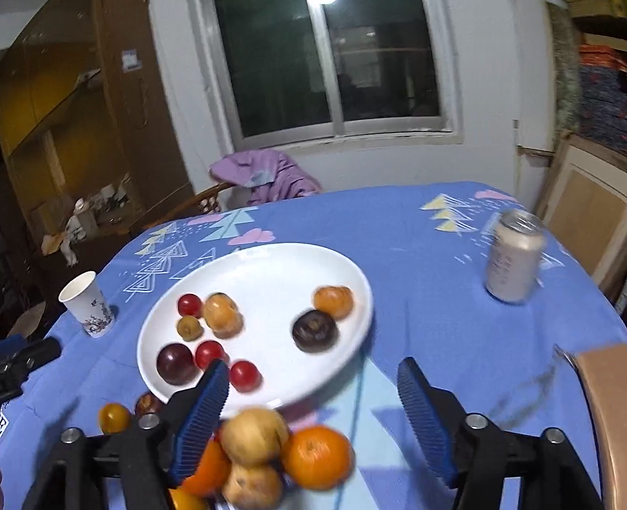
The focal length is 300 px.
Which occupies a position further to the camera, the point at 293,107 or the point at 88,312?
the point at 293,107

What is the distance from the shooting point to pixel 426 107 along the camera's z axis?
4.108ft

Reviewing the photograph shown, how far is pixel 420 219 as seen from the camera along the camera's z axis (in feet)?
1.543

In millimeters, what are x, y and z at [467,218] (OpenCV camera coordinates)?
(253, -65, 443)

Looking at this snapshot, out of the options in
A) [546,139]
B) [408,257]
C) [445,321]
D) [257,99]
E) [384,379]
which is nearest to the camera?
[384,379]

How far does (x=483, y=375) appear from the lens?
211 mm

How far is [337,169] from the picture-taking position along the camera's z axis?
53.90 inches

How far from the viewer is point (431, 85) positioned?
1.186 meters

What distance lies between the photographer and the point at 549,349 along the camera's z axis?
0.206m

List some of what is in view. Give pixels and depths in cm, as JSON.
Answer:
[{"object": "drink can", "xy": [514, 264], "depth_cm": 25.1}, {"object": "tan-orange fruit", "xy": [220, 313], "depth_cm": 29.3}, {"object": "dark plum", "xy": [176, 364], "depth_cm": 23.8}, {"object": "white plate", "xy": [275, 275], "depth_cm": 37.9}, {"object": "paper cup", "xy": [87, 305], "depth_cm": 32.6}]

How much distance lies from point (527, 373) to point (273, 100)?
60.40 inches

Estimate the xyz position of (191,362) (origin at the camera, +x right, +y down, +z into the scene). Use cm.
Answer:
(-11.6, 10.0, 25.0)

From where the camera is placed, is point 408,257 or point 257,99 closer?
point 408,257

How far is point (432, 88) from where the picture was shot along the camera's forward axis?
1.192 meters

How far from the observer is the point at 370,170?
4.396 feet

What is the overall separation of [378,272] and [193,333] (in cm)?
23.4

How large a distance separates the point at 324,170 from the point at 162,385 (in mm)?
1281

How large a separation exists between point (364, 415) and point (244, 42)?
1640mm
